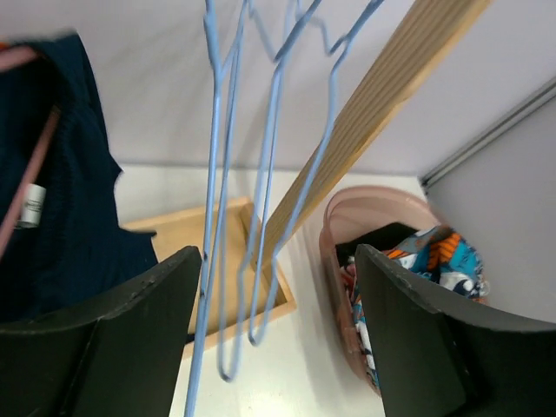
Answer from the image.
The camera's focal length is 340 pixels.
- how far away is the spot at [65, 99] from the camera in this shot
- Approximately 25.1cm.
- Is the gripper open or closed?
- The gripper is open, with a wide gap between its two black fingers.
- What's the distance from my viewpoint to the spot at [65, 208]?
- The camera is 25.3cm from the spot at [65, 208].
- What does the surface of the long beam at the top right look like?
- Straight, light brown grain
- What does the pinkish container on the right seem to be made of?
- It seems to be made of plastic.
